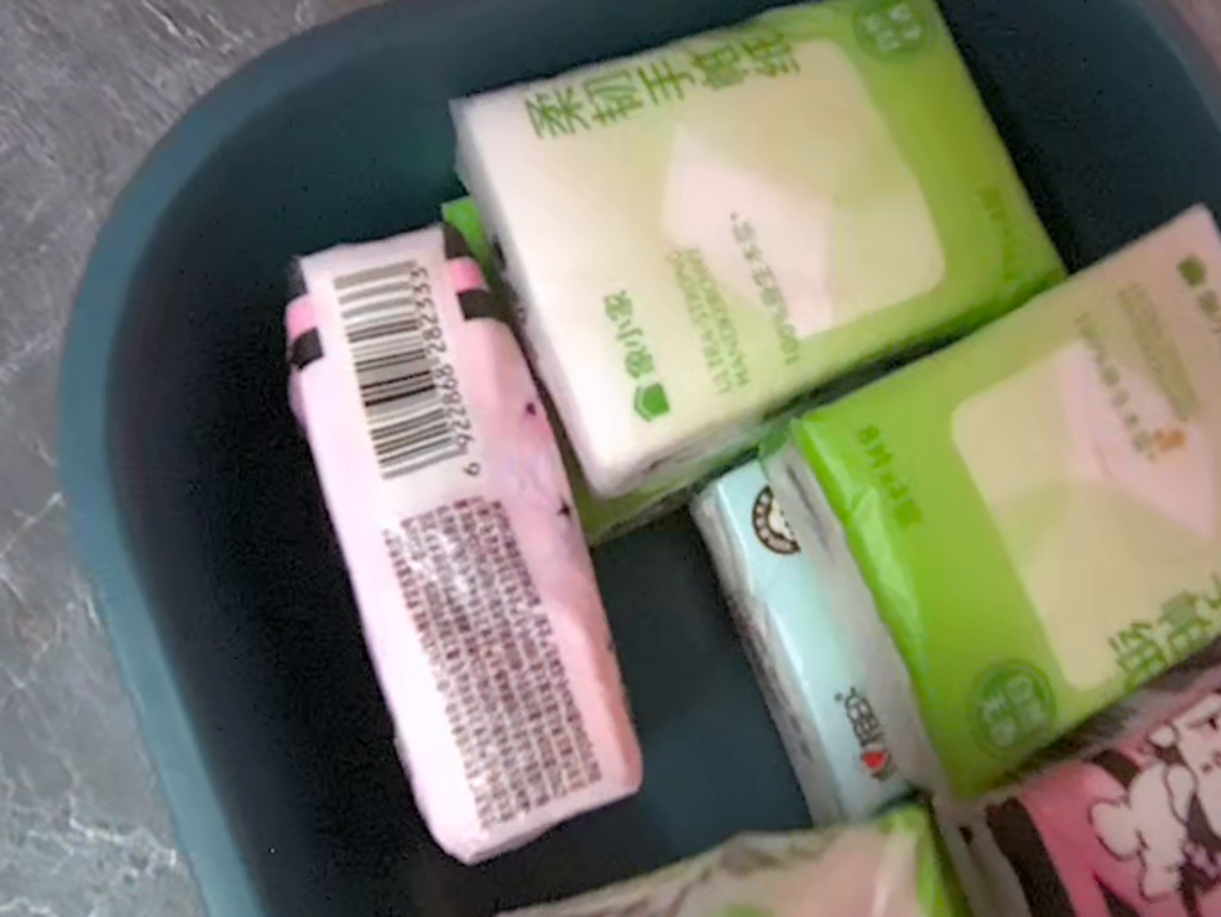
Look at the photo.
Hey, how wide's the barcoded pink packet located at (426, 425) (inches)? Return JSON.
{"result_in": 1.1}
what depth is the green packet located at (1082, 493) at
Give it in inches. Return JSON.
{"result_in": 6.5}
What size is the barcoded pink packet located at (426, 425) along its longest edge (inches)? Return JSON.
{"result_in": 2.8}
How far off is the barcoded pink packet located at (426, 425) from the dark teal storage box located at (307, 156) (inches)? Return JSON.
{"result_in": 1.4}
